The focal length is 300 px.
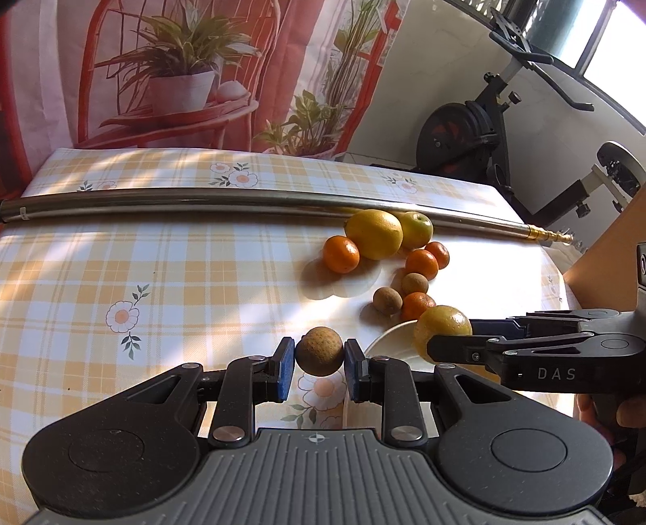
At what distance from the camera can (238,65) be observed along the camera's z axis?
19.94 inches

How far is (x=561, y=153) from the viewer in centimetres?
90.4

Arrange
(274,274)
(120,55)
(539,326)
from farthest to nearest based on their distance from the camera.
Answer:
(120,55)
(274,274)
(539,326)

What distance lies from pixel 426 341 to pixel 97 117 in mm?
581

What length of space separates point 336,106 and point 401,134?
0.738 meters

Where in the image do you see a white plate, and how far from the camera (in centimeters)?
(388, 343), 24.8 centimeters

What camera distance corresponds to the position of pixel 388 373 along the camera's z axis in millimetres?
95

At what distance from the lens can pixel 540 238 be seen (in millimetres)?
512

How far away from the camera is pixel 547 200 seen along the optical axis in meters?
1.011

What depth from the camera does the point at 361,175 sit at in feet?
1.512

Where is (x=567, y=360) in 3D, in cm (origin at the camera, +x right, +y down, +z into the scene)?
(11.4, 4.0, 9.8)

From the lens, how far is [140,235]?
0.270 meters

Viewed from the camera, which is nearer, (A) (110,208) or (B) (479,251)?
(A) (110,208)

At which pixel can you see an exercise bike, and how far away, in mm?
[477,133], 1036 mm

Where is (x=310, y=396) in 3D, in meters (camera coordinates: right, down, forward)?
(-0.006, 0.096, 0.223)

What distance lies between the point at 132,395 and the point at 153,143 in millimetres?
589

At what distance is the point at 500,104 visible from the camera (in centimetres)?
92.8

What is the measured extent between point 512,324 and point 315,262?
198 millimetres

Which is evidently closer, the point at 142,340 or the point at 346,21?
the point at 142,340
